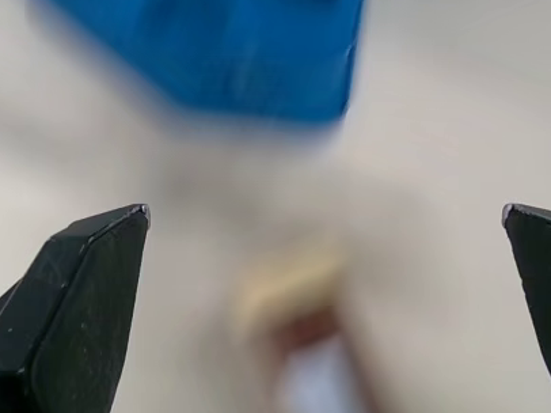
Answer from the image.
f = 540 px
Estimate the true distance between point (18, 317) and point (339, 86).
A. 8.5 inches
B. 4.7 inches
B
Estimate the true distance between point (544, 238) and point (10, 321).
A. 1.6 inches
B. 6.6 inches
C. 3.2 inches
C
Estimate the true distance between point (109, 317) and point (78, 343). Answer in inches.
0.5 inches
